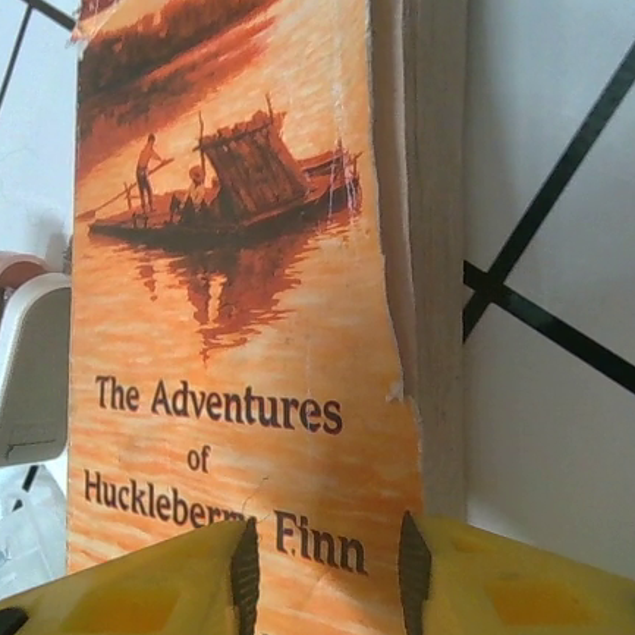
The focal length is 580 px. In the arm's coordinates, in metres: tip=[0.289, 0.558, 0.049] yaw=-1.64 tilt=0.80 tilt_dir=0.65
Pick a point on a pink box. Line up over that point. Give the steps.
Pink box: at (18, 358)
Going straight down, the gripper lands at: (361, 536)
Error right in the image ≈ -0.108 m
Error up in the image ≈ 0.037 m
Image right, in the arm's axes = (cos(yaw), sin(yaw)) = (cos(-1.64), sin(-1.64)) = (-0.069, -0.998)
Image up, in the arm's axes = (-sin(yaw), cos(yaw)) = (0.998, -0.069)
Move = error right × image right + error up × image up = -0.108 × (-0.069, -0.998) + 0.037 × (0.998, -0.069) = (0.044, 0.105) m
New position = tip + move = (0.289, 0.558) + (0.044, 0.105) = (0.333, 0.663) m
Distance to move = √(0.044² + 0.105²) = 0.114 m
Lined up to begin with (within 0.02 m)? 0.114 ≥ 0.02, so no
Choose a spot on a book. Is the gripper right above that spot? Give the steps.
Book: at (230, 343)
Going straight down, the gripper lands at: (361, 536)
Error right in the image ≈ -0.029 m
Error up in the image ≈ 0.035 m
Image right, in the arm's axes = (cos(yaw), sin(yaw)) = (cos(-1.64), sin(-1.64)) = (-0.069, -0.998)
Image up, in the arm's axes = (-sin(yaw), cos(yaw)) = (0.998, -0.069)
Move = error right × image right + error up × image up = -0.029 × (-0.069, -0.998) + 0.035 × (0.998, -0.069) = (0.037, 0.027) m
New position = tip + move = (0.289, 0.558) + (0.037, 0.027) = (0.326, 0.585) m
Distance to move = √(0.037² + 0.027²) = 0.046 m
Lined up (within 0.02 m)? 0.046 ≥ 0.02, so no
